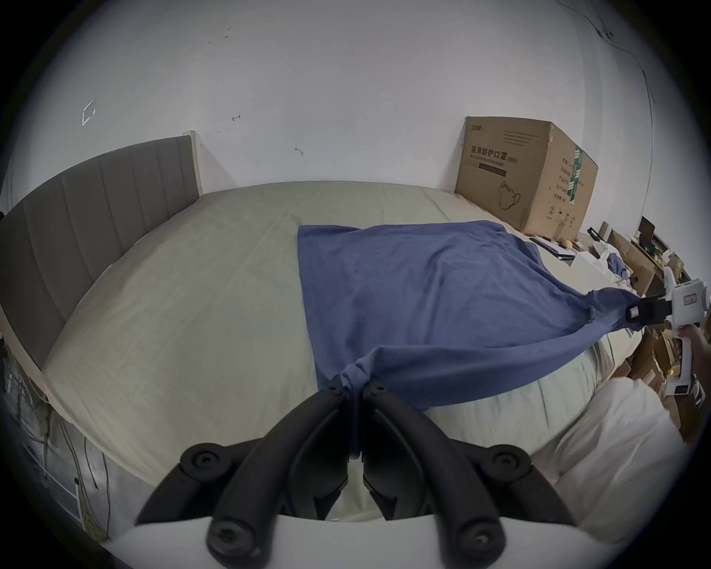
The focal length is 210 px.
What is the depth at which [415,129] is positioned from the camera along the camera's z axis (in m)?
0.911

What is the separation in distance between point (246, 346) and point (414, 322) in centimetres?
21.1

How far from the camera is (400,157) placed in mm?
1007

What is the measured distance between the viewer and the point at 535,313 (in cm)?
27.3

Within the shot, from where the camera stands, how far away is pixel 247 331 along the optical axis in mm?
238

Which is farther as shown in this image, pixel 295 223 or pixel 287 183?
pixel 287 183

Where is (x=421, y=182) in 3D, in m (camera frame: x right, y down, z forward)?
(0.389, -0.609, 1.111)

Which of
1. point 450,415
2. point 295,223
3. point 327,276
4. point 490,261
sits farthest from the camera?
point 295,223

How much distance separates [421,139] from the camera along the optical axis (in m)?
0.951

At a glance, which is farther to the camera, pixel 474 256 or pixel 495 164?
pixel 495 164

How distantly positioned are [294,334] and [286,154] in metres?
1.040

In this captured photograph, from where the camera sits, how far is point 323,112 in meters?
0.807

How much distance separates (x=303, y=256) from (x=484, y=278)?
33.7 centimetres

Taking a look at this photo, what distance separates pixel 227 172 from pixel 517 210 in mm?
1435

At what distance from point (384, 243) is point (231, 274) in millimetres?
299

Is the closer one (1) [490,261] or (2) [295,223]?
(1) [490,261]

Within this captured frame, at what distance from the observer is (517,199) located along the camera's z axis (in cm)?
67.5

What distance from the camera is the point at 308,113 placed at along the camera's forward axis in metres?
0.800

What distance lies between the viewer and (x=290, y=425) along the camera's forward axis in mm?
62

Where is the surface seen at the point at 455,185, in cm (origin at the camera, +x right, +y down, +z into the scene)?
(62.8, -63.0, 113.4)

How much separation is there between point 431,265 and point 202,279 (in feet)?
1.363

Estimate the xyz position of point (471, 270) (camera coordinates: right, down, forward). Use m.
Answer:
(0.218, -0.028, 0.358)

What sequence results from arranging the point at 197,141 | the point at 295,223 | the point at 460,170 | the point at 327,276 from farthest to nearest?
1. the point at 460,170
2. the point at 197,141
3. the point at 295,223
4. the point at 327,276
